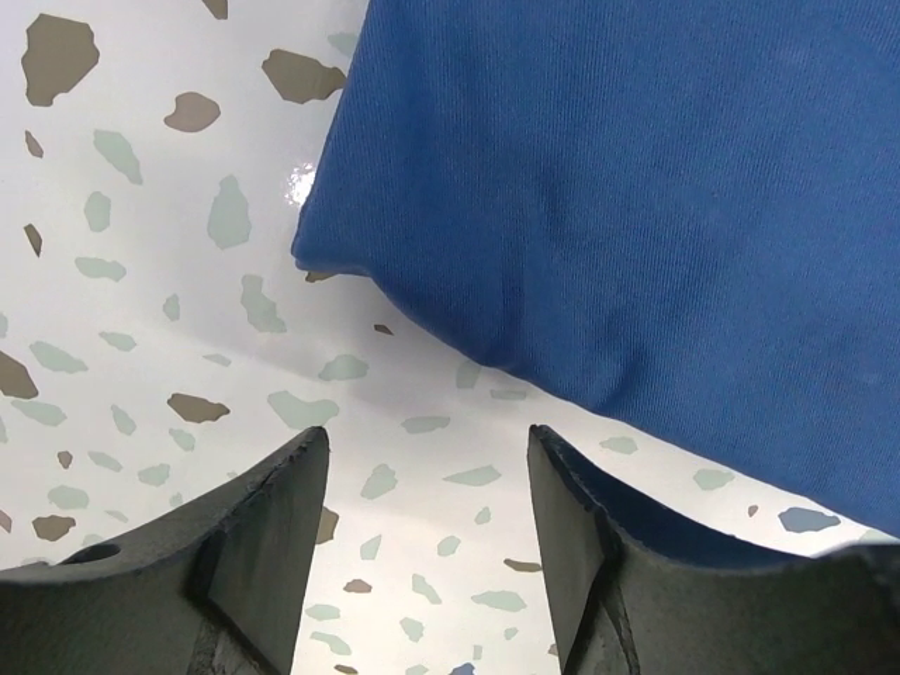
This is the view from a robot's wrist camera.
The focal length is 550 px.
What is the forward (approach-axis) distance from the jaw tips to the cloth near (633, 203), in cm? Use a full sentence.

For the fingertips to be even with the cloth near (633, 203), the arm must advance 3.2 cm.

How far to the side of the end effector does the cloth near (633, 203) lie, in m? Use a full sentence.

Centering the tool tip on the cloth near (633, 203) calls for a sideways translation of 0.050 m right.

